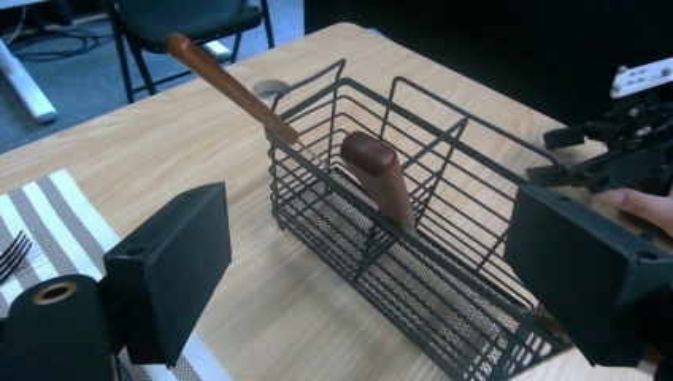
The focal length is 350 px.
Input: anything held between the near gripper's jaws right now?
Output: no, nothing held
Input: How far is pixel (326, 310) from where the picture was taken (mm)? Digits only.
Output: 272
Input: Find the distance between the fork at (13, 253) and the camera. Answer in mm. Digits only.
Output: 273
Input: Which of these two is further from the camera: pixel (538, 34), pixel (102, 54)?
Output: pixel (102, 54)
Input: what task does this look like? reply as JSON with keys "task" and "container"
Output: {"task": "moving wooden-handled utensils into or out of a basket", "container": "black wire basket"}
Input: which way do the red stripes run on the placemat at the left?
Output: stripes are grey and white, not red
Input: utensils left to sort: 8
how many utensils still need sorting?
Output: 8 utensils
